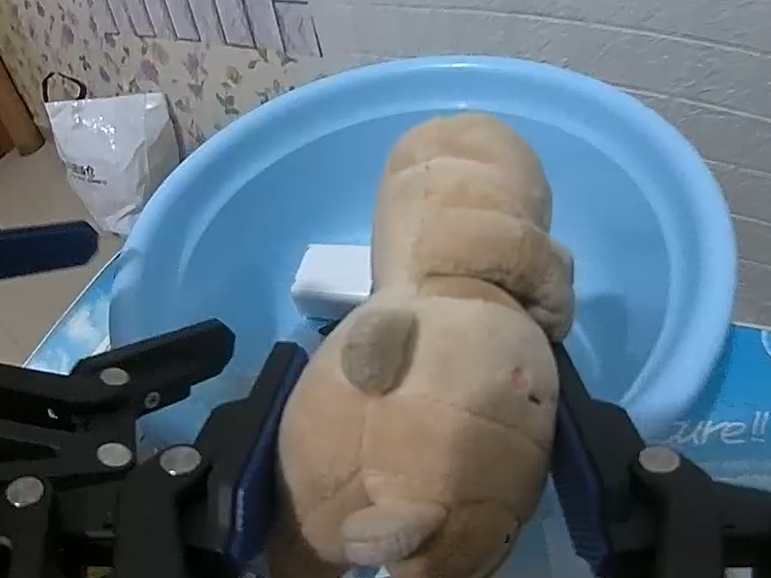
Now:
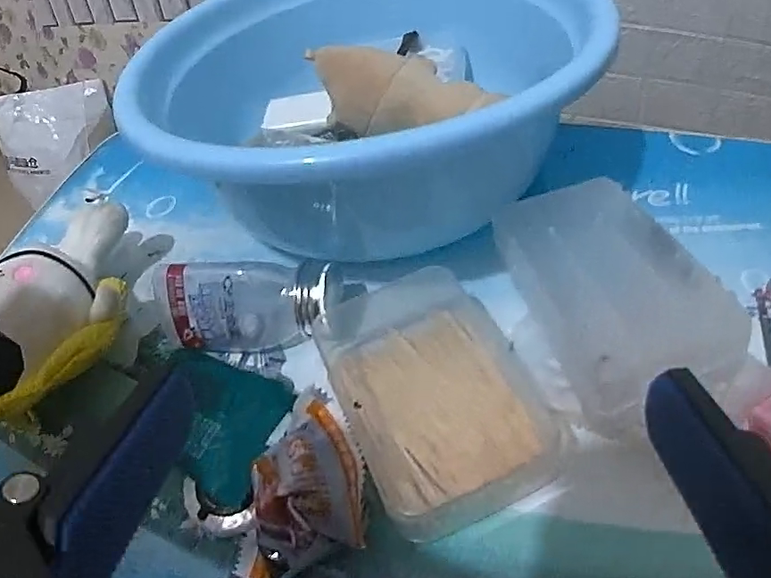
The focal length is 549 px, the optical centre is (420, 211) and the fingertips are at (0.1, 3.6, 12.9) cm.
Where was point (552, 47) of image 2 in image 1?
[647, 245]
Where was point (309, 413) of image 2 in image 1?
out of view
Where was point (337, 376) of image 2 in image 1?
out of view
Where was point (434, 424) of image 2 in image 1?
out of view
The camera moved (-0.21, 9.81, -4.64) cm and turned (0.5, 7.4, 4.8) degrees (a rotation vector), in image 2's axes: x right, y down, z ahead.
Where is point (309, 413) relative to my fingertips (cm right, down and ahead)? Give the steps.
In image 1: out of view, so can't triangulate
Depth ~ 17.1 cm
Right of the camera ~ -3.7 cm
Down from the camera ~ 6.7 cm
Offset = (right, down, depth) - fingertips = (-3.7, 6.7, 17.1) - (0.1, 3.6, 12.9) = (-3.8, 3.1, 4.2) cm
Between the fingers? no
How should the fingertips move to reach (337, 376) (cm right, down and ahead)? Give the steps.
In image 1: out of view, so can't triangulate
Depth ~ 20.3 cm
Right of the camera ~ -3.2 cm
Down from the camera ~ 6.4 cm
Offset = (right, down, depth) - fingertips = (-3.2, 6.4, 20.3) - (0.1, 3.6, 12.9) = (-3.3, 2.8, 7.4) cm
Between the fingers? no
